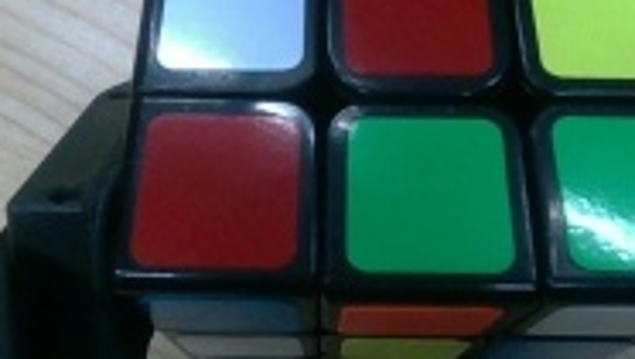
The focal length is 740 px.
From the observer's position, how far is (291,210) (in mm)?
63

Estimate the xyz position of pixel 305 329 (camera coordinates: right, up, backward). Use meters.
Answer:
(-0.001, -0.014, -0.072)

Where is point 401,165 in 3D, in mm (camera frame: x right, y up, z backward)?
(7, 1, -64)

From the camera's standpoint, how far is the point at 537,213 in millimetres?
63

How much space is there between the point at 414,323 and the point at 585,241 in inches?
0.64

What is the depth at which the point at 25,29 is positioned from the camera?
139mm

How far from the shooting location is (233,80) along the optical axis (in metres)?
0.066

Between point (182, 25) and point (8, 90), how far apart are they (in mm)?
79

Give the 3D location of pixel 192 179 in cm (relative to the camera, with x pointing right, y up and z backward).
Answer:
(-1.1, 0.0, -6.4)

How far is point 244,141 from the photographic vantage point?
6.5 centimetres

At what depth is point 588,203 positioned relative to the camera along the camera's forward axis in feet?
0.207

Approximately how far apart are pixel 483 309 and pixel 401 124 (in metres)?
0.017

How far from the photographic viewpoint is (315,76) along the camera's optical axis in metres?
0.067

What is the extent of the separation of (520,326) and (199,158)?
0.033m

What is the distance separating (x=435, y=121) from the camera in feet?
0.215

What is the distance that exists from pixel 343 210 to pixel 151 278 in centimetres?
1.7

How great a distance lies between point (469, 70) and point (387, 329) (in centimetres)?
2.5

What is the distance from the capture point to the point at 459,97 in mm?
66
